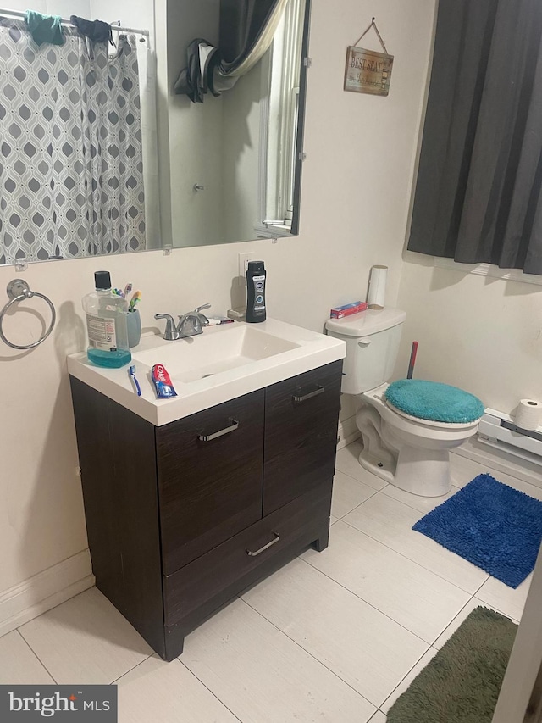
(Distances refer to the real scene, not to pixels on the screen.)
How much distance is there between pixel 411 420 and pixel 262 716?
117 centimetres

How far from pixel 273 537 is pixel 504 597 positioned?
80 cm

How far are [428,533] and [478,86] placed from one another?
5.73 ft

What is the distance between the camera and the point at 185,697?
144cm

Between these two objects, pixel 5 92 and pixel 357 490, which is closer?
pixel 5 92

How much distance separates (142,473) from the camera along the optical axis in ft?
4.42

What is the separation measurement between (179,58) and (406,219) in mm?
1328

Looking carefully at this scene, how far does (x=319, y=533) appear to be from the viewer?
6.32 ft

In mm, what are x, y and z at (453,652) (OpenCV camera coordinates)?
(528, 841, 1591)

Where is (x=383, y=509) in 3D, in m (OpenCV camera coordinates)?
(0.45, 0.60, 2.22)

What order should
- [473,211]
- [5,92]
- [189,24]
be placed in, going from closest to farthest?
1. [5,92]
2. [189,24]
3. [473,211]

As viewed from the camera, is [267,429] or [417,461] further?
[417,461]

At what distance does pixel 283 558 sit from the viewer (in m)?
1.82

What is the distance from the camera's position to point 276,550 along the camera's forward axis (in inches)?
69.0

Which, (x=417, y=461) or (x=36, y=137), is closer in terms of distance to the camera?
(x=36, y=137)

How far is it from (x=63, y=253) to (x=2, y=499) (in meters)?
0.70

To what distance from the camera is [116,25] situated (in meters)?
1.42

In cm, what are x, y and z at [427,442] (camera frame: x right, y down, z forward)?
(62, 32, 217)

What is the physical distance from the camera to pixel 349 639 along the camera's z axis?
5.35 feet

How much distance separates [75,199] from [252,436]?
0.79 m

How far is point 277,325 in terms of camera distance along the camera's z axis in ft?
5.89

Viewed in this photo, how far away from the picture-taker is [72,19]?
1.34m

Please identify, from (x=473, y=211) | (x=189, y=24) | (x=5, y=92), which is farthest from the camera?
(x=473, y=211)
